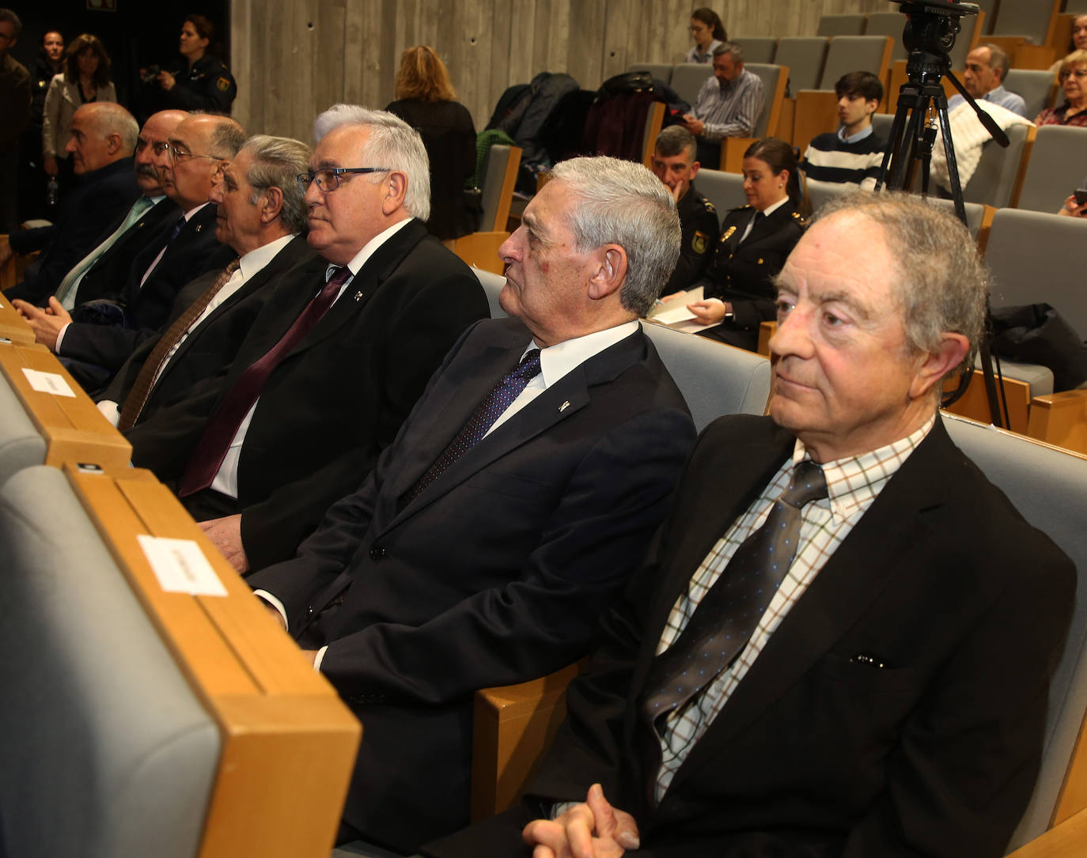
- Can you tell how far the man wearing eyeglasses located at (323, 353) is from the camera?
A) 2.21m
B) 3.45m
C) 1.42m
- A
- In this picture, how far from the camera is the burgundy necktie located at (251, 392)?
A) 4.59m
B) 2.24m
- B
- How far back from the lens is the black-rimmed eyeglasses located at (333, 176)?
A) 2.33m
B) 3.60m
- A
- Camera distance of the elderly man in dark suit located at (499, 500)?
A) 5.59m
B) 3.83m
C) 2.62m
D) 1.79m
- D
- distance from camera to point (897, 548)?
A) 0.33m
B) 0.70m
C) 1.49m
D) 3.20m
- C
